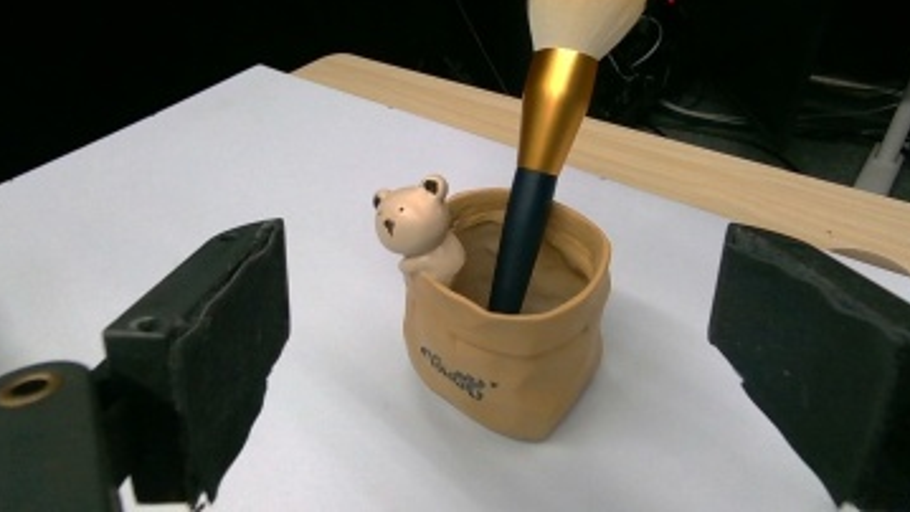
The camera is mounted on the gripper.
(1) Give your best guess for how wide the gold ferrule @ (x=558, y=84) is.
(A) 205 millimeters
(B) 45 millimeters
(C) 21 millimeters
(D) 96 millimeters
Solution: C
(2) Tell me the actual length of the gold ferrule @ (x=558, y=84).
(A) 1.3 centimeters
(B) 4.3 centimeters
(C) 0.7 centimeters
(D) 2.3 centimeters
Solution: B
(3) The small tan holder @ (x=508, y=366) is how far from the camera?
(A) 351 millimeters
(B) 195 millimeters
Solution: B
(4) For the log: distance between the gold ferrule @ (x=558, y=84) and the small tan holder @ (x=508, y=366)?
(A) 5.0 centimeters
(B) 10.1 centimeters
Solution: B
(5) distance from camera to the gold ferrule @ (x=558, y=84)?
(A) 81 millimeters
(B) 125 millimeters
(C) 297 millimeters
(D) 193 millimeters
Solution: D
